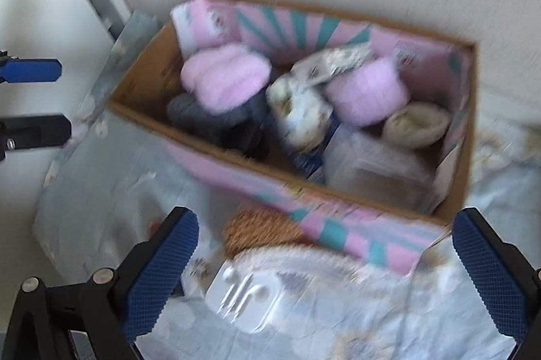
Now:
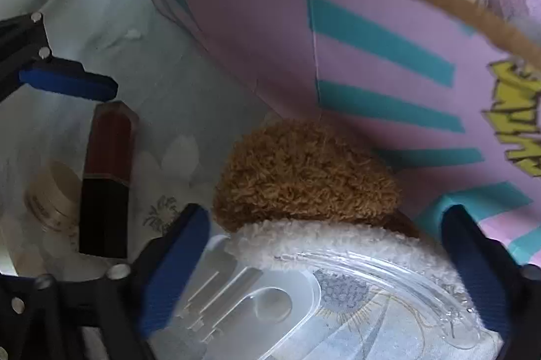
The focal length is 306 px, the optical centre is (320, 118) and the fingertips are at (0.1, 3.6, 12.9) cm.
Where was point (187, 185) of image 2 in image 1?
[209, 249]
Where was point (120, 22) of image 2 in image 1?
[136, 164]
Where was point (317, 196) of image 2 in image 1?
[261, 235]
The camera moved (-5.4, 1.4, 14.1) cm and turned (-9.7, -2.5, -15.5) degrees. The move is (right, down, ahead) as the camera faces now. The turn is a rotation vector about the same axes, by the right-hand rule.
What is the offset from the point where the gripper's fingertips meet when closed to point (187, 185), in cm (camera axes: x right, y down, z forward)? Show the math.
Match in image 1: (209, 249)
Lens distortion: too large to triangulate
Depth by eye ≈ 13.9 cm
Right of the camera ≈ -6.6 cm
Down from the camera ≈ 3.3 cm
From the fingertips = (right, down, depth) - fingertips = (-6.6, 3.3, 13.9) - (0.1, 3.6, 12.9) = (-6.7, -0.3, 1.0) cm
If I closed now, would that point be between the fingertips? no
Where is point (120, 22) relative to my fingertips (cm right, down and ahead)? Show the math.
Match in image 1: (136, 164)
Lens distortion: too large to triangulate
Depth by eye ≈ 18.3 cm
Right of the camera ≈ -14.9 cm
Down from the camera ≈ -7.1 cm
From the fingertips = (right, down, depth) - fingertips = (-14.9, -7.1, 18.3) - (0.1, 3.6, 12.9) = (-15.0, -10.7, 5.4) cm
If I closed now, would that point be between the fingertips? no
